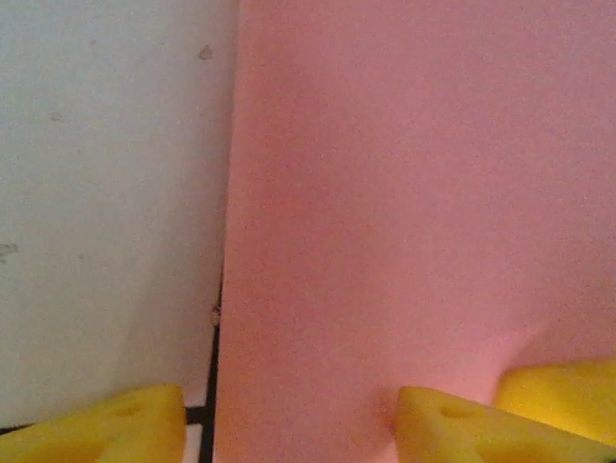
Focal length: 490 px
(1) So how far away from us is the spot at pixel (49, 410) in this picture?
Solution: 81 mm
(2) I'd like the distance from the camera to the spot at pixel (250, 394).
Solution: 83 mm
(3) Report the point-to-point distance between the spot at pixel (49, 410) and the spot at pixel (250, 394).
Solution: 35 mm
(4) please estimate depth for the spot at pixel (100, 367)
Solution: 86 mm
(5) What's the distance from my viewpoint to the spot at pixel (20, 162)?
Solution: 75 mm
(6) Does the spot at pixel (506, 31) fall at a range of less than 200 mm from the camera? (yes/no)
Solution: Yes
